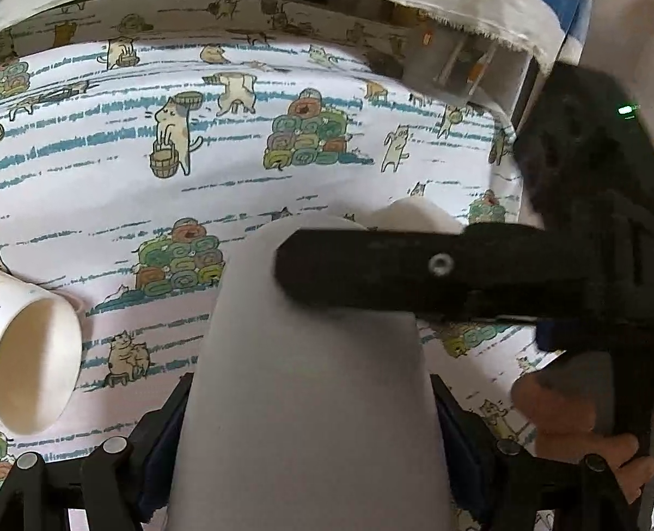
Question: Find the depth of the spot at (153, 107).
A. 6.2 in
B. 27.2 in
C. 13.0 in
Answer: A.

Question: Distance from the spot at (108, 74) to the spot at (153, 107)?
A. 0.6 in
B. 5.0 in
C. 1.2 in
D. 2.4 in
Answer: D.

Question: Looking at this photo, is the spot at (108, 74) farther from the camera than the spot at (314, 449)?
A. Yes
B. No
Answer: A.

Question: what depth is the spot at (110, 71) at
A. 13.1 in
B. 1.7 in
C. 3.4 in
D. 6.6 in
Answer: D.

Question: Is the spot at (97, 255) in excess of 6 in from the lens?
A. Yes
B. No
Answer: A.

